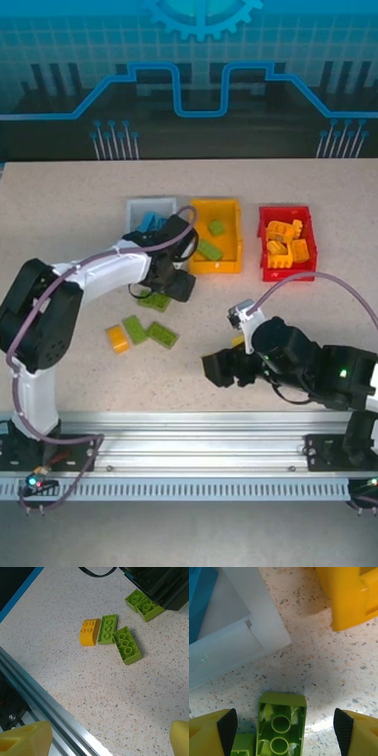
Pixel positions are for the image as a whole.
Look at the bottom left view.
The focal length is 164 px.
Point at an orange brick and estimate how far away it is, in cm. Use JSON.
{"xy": [89, 632], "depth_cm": 32.6}
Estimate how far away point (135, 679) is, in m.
0.27
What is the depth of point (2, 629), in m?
0.51
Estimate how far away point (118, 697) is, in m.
0.28
